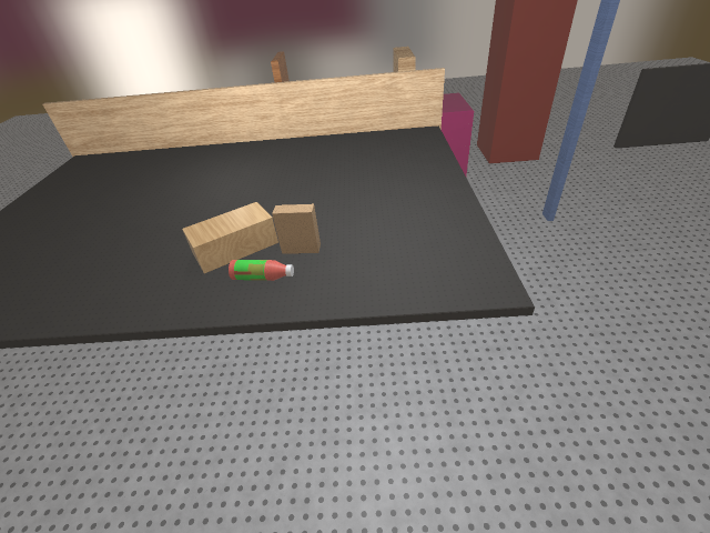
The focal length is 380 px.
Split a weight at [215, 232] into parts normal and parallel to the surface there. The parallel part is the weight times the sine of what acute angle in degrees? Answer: 2 deg.
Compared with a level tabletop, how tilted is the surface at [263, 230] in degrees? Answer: 90 deg.
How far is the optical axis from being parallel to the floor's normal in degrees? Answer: 51 deg.
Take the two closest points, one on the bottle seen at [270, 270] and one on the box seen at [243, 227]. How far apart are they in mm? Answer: 51mm.
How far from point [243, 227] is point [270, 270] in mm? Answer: 172mm.
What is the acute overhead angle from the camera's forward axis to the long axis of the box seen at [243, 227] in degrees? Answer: 60 deg.
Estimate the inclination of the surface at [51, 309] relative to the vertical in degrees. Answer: 90 deg.
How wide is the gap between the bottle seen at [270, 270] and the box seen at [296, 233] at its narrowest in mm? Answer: 77mm.
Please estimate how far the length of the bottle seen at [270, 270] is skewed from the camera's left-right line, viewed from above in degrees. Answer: 7 deg.
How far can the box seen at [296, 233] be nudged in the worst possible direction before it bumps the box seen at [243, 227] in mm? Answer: 26mm.
